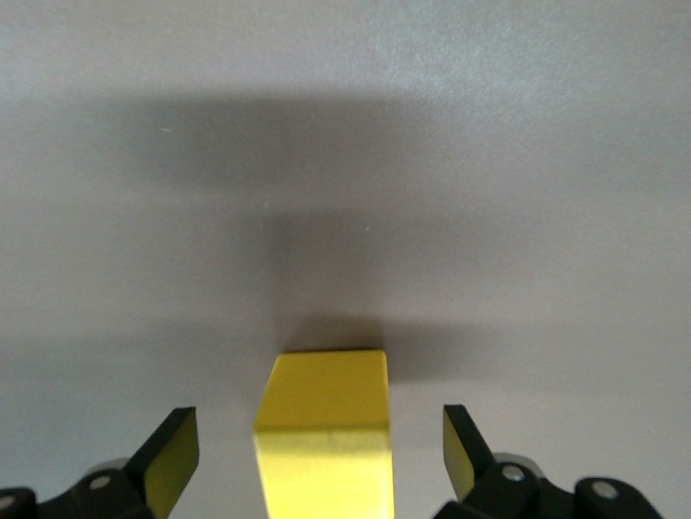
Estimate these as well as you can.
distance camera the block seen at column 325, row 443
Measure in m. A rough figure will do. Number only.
0.14
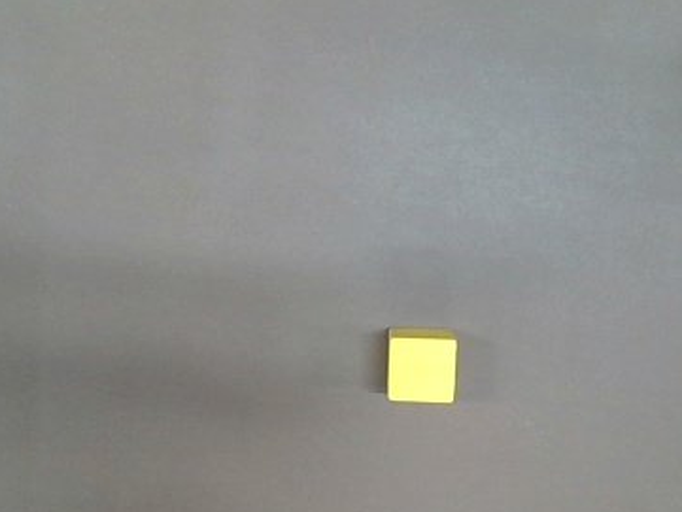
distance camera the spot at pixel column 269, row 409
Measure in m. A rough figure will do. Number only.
0.60
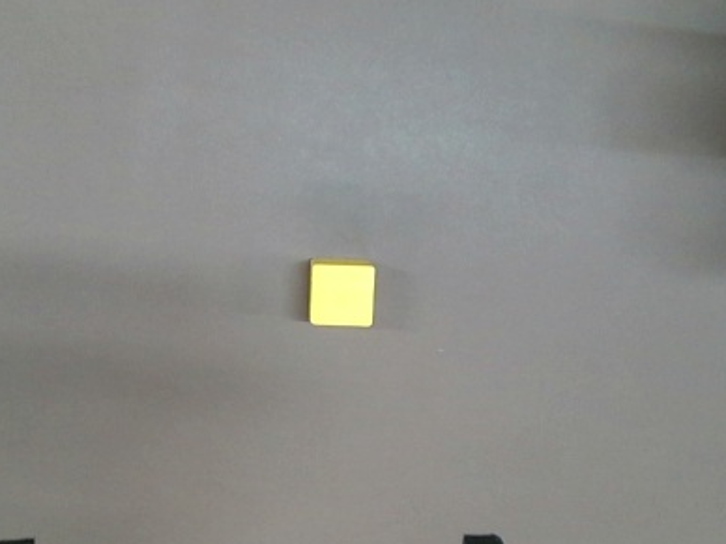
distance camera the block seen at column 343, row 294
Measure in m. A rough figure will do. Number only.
0.58
